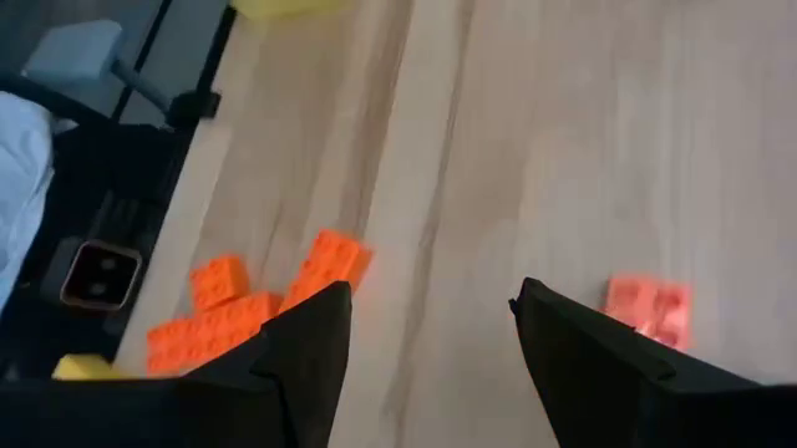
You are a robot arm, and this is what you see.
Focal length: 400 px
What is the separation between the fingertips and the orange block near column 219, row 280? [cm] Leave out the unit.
19.6

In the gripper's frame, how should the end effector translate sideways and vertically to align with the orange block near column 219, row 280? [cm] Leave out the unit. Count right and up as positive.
(-12.7, -6.8)

